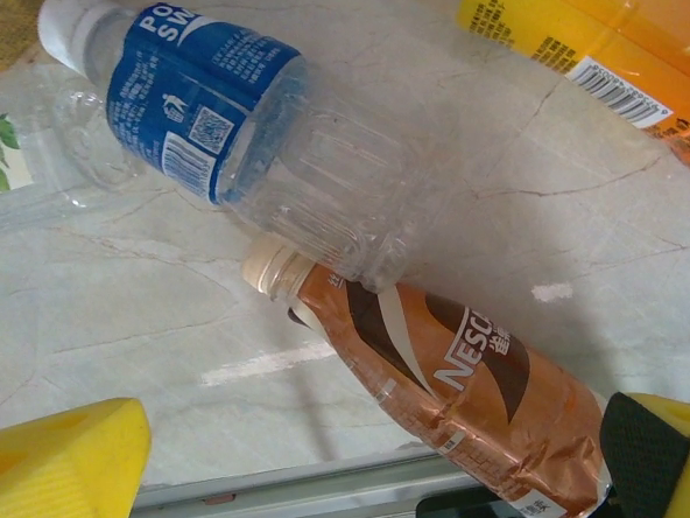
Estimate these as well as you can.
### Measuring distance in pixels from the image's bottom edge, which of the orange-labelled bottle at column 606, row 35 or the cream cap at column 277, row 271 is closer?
the cream cap

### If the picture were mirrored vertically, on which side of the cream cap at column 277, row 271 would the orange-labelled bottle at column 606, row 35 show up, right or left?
right

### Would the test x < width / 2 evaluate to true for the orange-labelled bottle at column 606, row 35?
no

